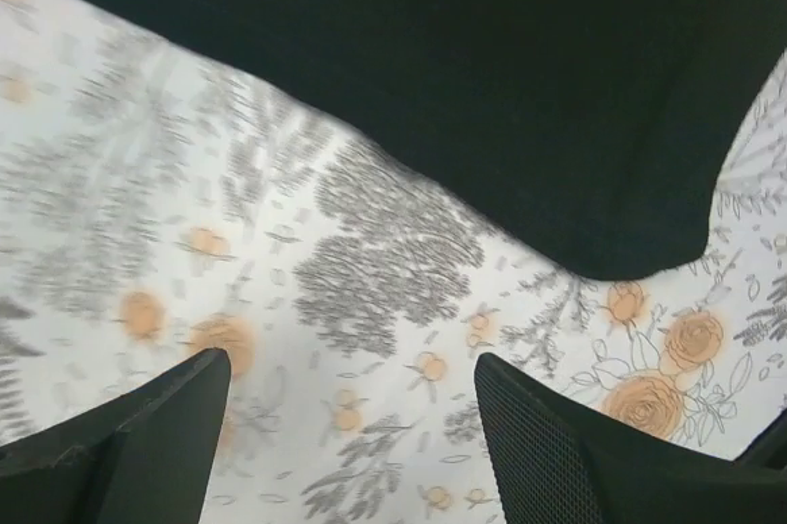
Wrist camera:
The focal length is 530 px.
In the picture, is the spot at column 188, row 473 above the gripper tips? no
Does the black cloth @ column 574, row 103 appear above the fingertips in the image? yes
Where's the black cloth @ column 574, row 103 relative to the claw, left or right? right
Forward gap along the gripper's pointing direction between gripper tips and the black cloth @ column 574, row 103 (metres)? 0.12
